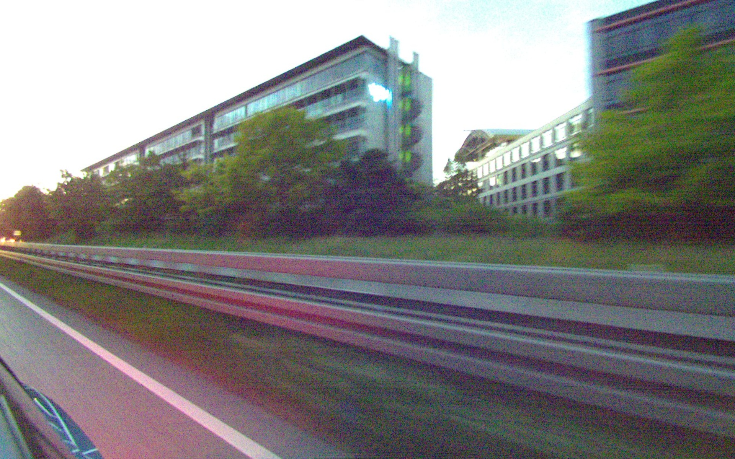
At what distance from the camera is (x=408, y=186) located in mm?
30368

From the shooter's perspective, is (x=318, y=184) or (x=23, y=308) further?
(x=318, y=184)

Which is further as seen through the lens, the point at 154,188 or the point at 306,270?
the point at 154,188

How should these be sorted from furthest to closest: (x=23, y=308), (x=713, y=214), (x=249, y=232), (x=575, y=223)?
(x=249, y=232), (x=575, y=223), (x=713, y=214), (x=23, y=308)

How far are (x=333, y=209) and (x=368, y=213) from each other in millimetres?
3024

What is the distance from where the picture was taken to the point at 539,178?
58.7 m

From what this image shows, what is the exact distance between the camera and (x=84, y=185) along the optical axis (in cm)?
5985

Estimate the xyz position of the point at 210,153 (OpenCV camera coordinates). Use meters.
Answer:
(-29.04, -14.01, 73.22)

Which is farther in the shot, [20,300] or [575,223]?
[575,223]

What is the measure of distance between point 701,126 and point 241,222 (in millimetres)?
39747

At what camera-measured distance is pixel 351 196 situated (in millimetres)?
30660

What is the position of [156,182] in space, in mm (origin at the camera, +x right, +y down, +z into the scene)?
(-26773, -5807, 49888)

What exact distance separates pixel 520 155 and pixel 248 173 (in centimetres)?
4995

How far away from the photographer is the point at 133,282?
7.12 meters

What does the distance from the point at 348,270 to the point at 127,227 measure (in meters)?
62.4

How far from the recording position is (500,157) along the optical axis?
7285 centimetres

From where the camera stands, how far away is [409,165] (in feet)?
170

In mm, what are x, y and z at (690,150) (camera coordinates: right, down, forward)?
(12628, -2892, 14688)

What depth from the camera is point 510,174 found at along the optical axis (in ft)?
224

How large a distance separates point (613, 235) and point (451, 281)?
11897 millimetres

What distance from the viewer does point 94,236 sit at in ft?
201

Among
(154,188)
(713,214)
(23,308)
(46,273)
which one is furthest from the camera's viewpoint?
(154,188)

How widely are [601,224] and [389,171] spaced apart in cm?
1530
